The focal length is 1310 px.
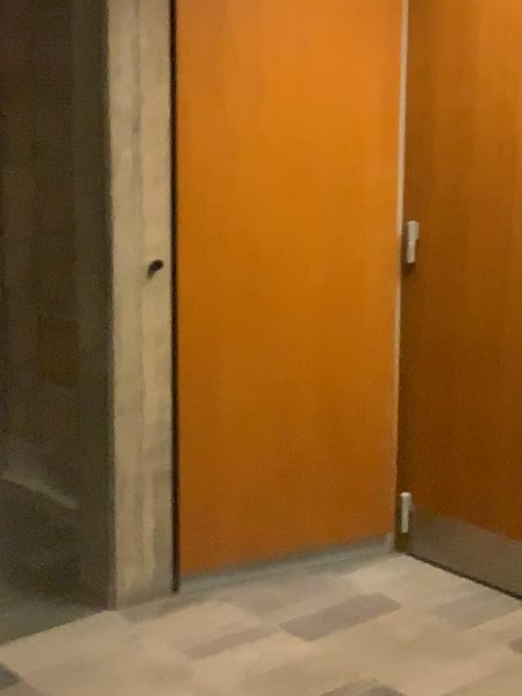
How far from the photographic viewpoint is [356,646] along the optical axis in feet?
11.7

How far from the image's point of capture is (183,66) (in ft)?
12.1

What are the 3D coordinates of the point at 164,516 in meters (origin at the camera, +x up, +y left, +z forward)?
(-0.49, 0.28, 3.89)

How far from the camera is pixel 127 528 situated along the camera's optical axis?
3818 millimetres

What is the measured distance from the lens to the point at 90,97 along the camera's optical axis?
3.60 m

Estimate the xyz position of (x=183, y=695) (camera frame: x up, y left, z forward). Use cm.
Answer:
(-85, 19, 327)

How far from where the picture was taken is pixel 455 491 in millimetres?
4107

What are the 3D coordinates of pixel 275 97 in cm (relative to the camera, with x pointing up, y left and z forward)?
(74, -4, 383)

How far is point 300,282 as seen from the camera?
398 centimetres

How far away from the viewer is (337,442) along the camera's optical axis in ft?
13.7

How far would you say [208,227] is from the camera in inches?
149

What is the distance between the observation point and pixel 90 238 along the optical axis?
12.0 feet
